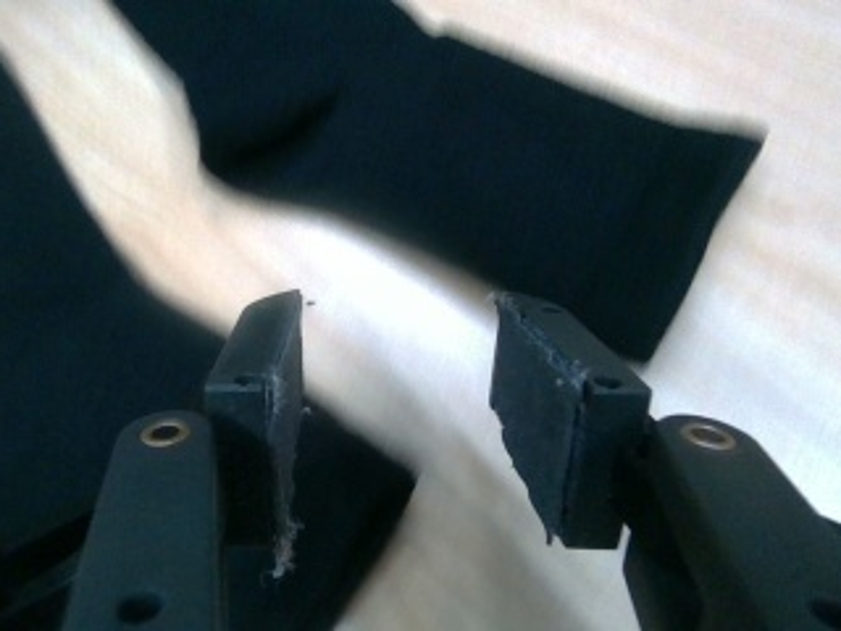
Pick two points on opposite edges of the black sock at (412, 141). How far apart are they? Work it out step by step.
Real span ≈ 18.5 cm
Edge pixels: (151, 43), (702, 251)
Span in the image = √((702 - 151)² + (251 - 43)²) = 589 px
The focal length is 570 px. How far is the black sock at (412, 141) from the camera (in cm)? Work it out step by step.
Depth = focal length · real span / span in the image = 570 · 18.5 / 589 = 17.9 cm
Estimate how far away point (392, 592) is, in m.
0.120
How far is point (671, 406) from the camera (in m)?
0.129
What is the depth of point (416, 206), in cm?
15.8
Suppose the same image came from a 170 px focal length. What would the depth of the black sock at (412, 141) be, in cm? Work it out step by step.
Depth = focal length · real span / span in the image = 170 · 18.5 / 589 = 5.3 cm
